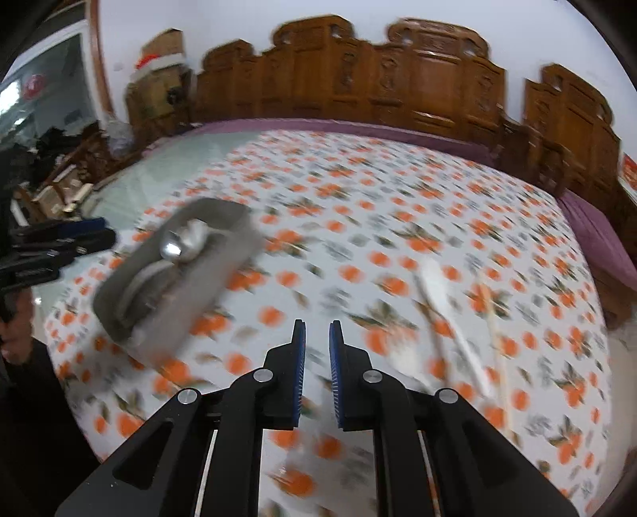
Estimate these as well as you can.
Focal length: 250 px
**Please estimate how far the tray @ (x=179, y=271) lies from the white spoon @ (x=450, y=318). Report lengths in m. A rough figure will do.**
0.31 m

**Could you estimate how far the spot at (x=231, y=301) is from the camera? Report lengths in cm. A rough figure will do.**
25 cm

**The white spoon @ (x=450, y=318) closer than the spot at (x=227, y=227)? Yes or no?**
Yes

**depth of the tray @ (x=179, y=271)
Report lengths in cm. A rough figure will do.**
28 cm

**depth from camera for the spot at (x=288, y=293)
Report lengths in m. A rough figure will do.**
0.25 m

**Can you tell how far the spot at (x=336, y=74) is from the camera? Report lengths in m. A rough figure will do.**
1.00 m

